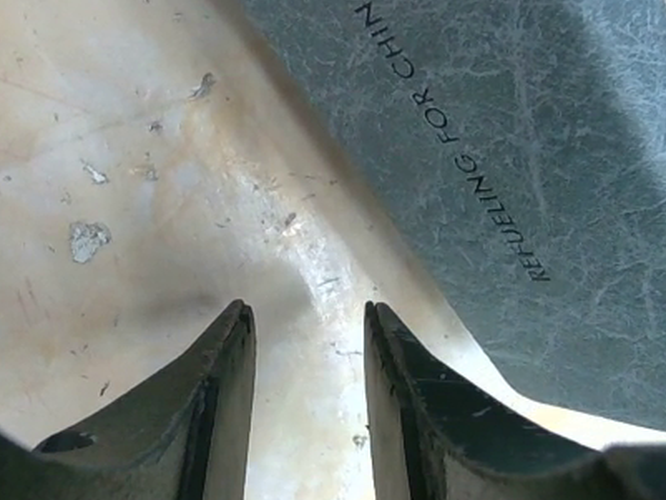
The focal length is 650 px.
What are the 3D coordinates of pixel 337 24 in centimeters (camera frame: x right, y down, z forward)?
(0.1, -3.8, 10.9)

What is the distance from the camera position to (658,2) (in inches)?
3.53

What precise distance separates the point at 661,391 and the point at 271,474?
0.094m

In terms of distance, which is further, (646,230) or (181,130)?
(181,130)

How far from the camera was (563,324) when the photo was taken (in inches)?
5.22

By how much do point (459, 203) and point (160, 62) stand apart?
0.236 feet

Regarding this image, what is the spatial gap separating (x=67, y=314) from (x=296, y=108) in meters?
0.071

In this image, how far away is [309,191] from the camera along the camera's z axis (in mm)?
161

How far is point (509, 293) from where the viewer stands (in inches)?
5.36

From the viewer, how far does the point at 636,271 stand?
109 mm

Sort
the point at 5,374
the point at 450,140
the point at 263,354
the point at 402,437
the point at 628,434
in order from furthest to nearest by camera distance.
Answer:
the point at 628,434, the point at 263,354, the point at 5,374, the point at 450,140, the point at 402,437

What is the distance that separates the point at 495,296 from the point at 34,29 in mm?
111

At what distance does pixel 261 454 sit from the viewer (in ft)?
0.544

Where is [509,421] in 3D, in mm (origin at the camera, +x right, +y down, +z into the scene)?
(22, 22, 84)

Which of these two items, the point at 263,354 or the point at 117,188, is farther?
the point at 263,354

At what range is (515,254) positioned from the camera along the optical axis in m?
0.126

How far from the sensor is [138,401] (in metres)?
0.090

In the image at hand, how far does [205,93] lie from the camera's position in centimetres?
14.6

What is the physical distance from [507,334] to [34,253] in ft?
0.346

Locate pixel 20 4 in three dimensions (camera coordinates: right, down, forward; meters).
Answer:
(-0.063, -0.050, 0.127)

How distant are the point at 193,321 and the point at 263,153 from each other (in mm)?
43

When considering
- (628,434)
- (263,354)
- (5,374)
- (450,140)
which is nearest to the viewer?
(450,140)

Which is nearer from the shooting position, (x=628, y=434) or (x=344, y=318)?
(x=344, y=318)
